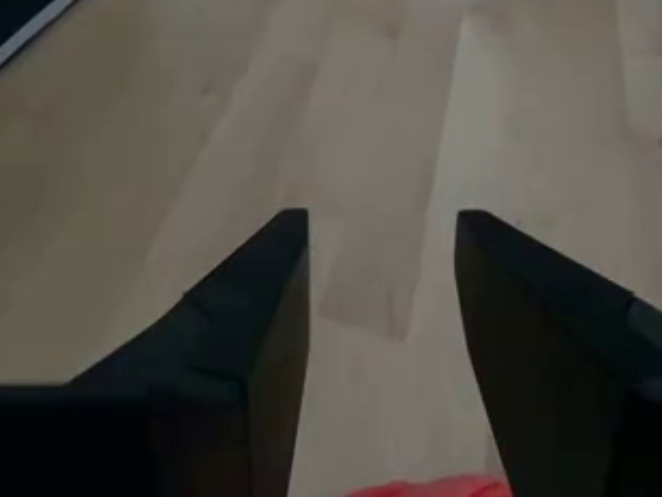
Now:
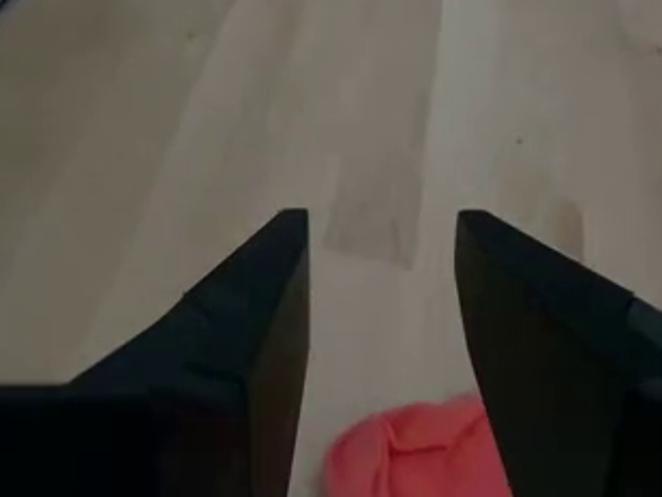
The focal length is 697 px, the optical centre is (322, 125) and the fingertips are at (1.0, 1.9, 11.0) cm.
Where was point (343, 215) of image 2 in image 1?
[343, 281]
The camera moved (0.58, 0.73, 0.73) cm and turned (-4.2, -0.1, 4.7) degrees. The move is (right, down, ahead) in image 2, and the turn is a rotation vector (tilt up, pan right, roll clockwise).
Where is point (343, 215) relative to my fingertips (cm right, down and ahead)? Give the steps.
Match in image 1: (343, 281)
Lens distortion: small
Without the rotation = (343, 281) rotated by (4.2, 0.1, -4.7) degrees = (354, 226)
Disparity in x = 354 - 343 = 11 px
Pixels from centre = 354 - 322 = 32 px
Depth = (focal length × move right - pixels from centre × move ahead) / disparity = (697 × 0.58 - 32 × 0.73) / 11 = (404.26 - 23.36) / 11 = 380.9 / 11 = 34.6 cm
Right of the camera = (x - centre x) × depth / focal length = (343 - 322) × 34.6 / 697 = 1.0 cm
Down from the camera = (y - centre y) × depth / focal length = (215 - 125) × 34.6 / 697 = 4.5 cm
From the fingertips = (right, down, depth) - fingertips = (1.0, 4.5, 34.6) - (1.0, 1.9, 11.0) = (0.0, 2.6, 23.6) cm
Between the fingers? no
